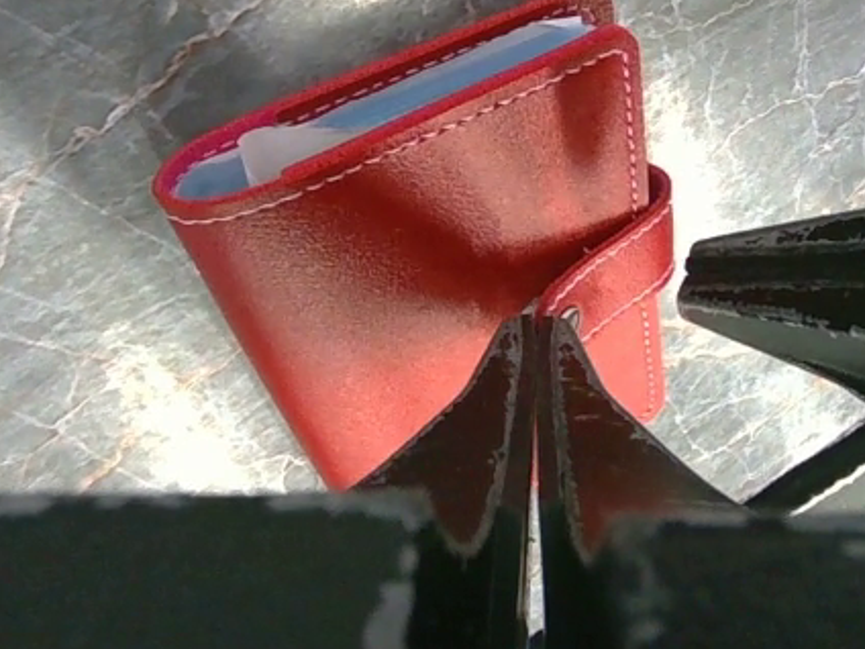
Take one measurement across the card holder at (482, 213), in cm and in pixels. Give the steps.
Physical size: about 7.7 cm
Opposite edges: (243, 346), (666, 180)
Size in pixels = sqrt((666 - 243)^2 + (346 - 180)^2) = 454 px
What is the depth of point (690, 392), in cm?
24.3
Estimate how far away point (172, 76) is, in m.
0.123
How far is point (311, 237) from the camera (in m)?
0.123
